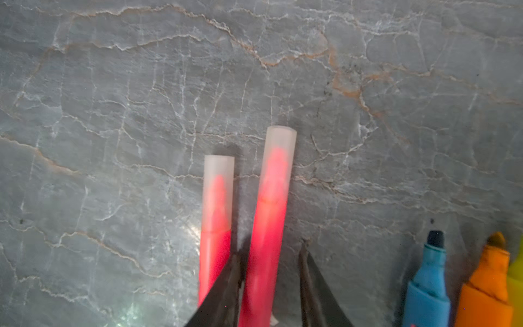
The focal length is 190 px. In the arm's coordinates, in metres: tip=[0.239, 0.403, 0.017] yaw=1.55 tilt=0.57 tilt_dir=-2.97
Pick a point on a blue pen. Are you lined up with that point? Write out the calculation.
Blue pen: pixel (427, 303)
Where the gripper would land: (266, 262)
Error right in the image: about 0.072 m
Error up in the image: about -0.011 m
Image right, in the arm's axes = (cos(yaw), sin(yaw)) = (cos(1.55), sin(1.55)) = (0.021, 1.000)
Image up, in the arm's axes = (-sin(yaw), cos(yaw)) = (-1.000, 0.021)
Move = error right * image right + error up * image up = 0.072 * (0.021, 1.000) + (-0.011) * (-1.000, 0.021) = (0.013, 0.072) m
Target = tip + move = (0.239, 0.403) + (0.013, 0.072) = (0.252, 0.475) m
Distance to move = sqrt(0.013^2 + 0.072^2) = 0.073 m
Lined up (within 0.02 m)? 0.073 >= 0.02, so no
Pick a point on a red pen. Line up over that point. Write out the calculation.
Red pen: pixel (280, 140)
Where the gripper would land: (266, 262)
Error right in the image: about 0.009 m
Error up in the image: about 0.057 m
Image right, in the arm's axes = (cos(yaw), sin(yaw)) = (cos(1.55), sin(1.55)) = (0.021, 1.000)
Image up, in the arm's axes = (-sin(yaw), cos(yaw)) = (-1.000, 0.021)
Move = error right * image right + error up * image up = 0.009 * (0.021, 1.000) + 0.057 * (-1.000, 0.021) = (-0.057, 0.010) m
Target = tip + move = (0.239, 0.403) + (-0.057, 0.010) = (0.182, 0.413) m
Distance to move = sqrt((-0.057)^2 + 0.010^2) = 0.058 m
Lined up before the move (within 0.02 m)? 0.058 >= 0.02, so no
